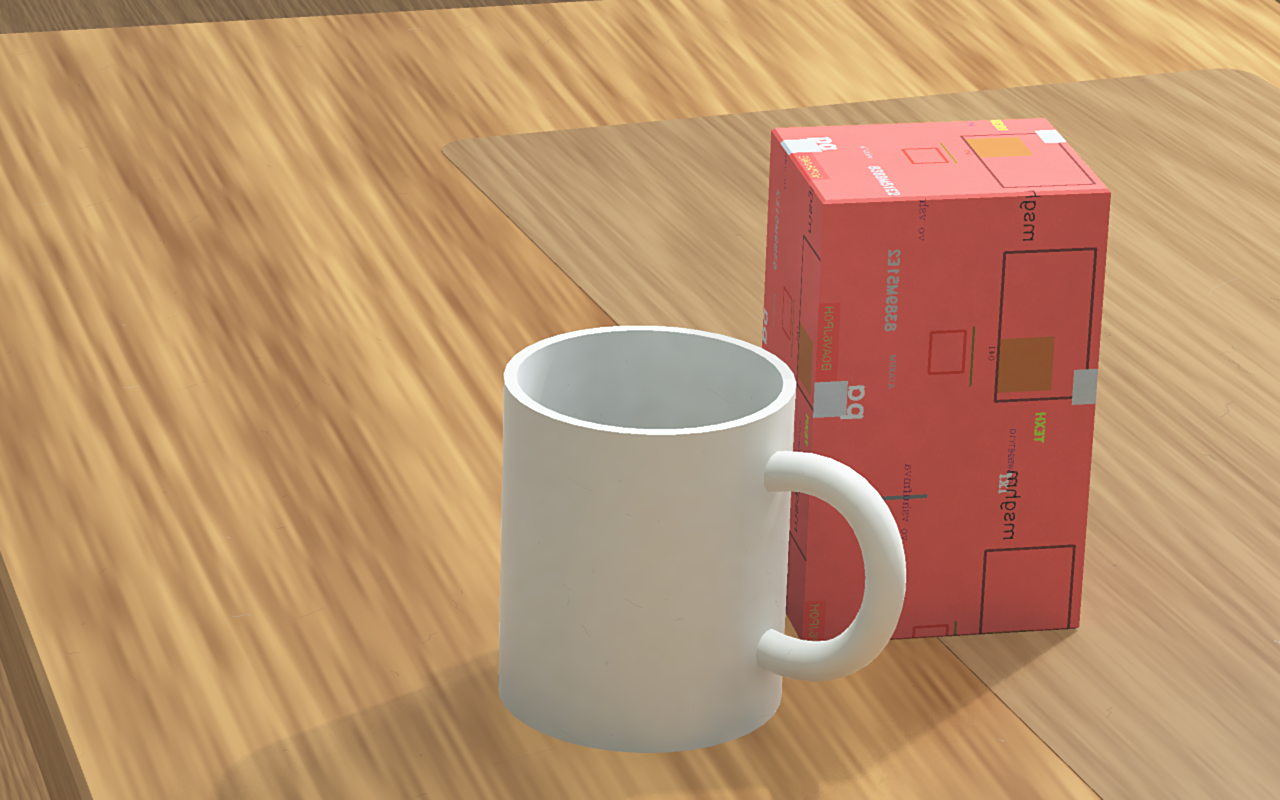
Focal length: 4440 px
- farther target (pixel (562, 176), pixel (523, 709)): pixel (562, 176)
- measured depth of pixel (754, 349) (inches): 43.9
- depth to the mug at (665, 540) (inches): 42.2
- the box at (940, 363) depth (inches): 44.5
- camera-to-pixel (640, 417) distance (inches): 44.7
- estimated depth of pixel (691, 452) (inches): 41.9
